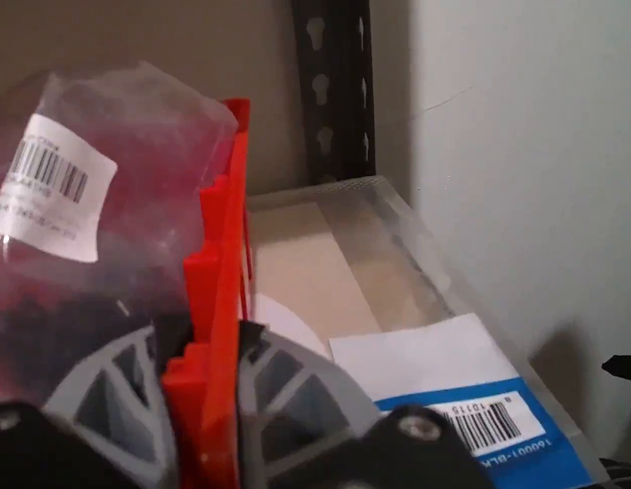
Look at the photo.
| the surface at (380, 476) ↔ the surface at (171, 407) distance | 4 centimetres |
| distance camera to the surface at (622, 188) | 47 centimetres |
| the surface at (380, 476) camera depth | 7 centimetres |
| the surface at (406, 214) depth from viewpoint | 25 centimetres |
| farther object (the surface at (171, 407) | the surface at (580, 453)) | the surface at (580, 453) |
